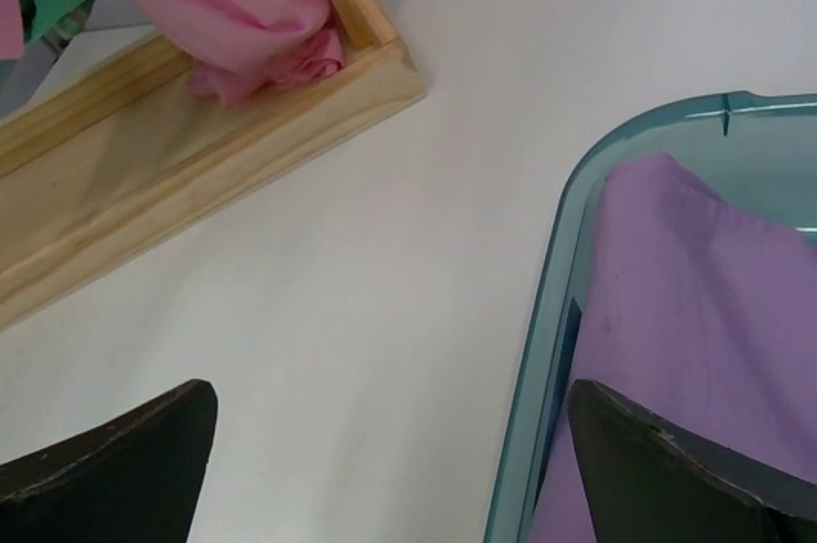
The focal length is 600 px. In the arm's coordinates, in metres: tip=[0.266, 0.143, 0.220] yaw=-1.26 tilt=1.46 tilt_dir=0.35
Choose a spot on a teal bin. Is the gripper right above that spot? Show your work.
Teal bin: at (802, 160)
Going straight down, the gripper lands at: (490, 515)
Gap right in the image ≈ 0.172 m
Gap up in the image ≈ 0.165 m
Image right, in the arm's axes = (cos(yaw), sin(yaw)) = (cos(-1.26), sin(-1.26)) = (0.306, -0.952)
Image up, in the arm's axes = (-sin(yaw), cos(yaw)) = (0.952, 0.306)
Move = gap right × image right + gap up × image up = 0.172 × (0.306, -0.952) + 0.165 × (0.952, 0.306) = (0.210, -0.113) m
New position = tip + move = (0.266, 0.143) + (0.210, -0.113) = (0.476, 0.030) m
Distance to move = √(0.210² + (-0.113)²) = 0.238 m
Lined up (within 0.02 m)? 0.238 ≥ 0.02, so no
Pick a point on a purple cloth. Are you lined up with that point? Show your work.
Purple cloth: at (754, 336)
Going straight down, the gripper lands at: (490, 515)
Gap right in the image ≈ 0.118 m
Gap up in the image ≈ 0.064 m
Image right, in the arm's axes = (cos(yaw), sin(yaw)) = (cos(-1.26), sin(-1.26)) = (0.306, -0.952)
Image up, in the arm's axes = (-sin(yaw), cos(yaw)) = (0.952, 0.306)
Move = gap right × image right + gap up × image up = 0.118 × (0.306, -0.952) + 0.064 × (0.952, 0.306) = (0.097, -0.093) m
New position = tip + move = (0.266, 0.143) + (0.097, -0.093) = (0.363, 0.050) m
Distance to move = √(0.097² + (-0.093)²) = 0.134 m
Lined up (within 0.02 m)? 0.134 ≥ 0.02, so no
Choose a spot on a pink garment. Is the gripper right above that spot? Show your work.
Pink garment: at (254, 32)
Going straight down, the gripper lands at: (490, 515)
Gap right in the image ≈ -0.138 m
Gap up in the image ≈ 0.345 m
Image right, in the arm's axes = (cos(yaw), sin(yaw)) = (cos(-1.26), sin(-1.26)) = (0.306, -0.952)
Image up, in the arm's axes = (-sin(yaw), cos(yaw)) = (0.952, 0.306)
Move = gap right × image right + gap up × image up = -0.138 × (0.306, -0.952) + 0.345 × (0.952, 0.306) = (0.286, 0.237) m
New position = tip + move = (0.266, 0.143) + (0.286, 0.237) = (0.552, 0.380) m
Distance to move = √(0.286² + 0.237²) = 0.371 m
Lined up (within 0.02 m)? 0.371 ≥ 0.02, so no
